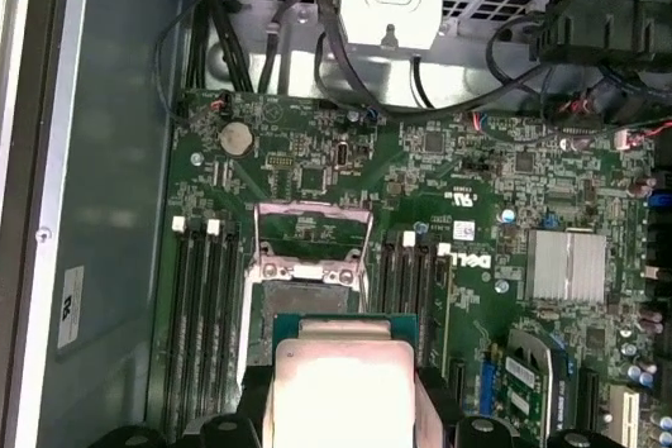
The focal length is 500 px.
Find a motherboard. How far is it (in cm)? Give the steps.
Location: (310, 206)
Edges: (159, 261), (645, 286)
Size in pixels = sqrt((645 - 159)^2 + (286 - 261)^2) = 487 px
Real size ≈ 30.2 cm
Distance from the camera = focal length * real size / size in pixels = 500 * 30.2 / 487 = 31.0 cm
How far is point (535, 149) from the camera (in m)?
0.316
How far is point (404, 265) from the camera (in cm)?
30.5
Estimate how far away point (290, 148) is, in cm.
31.2
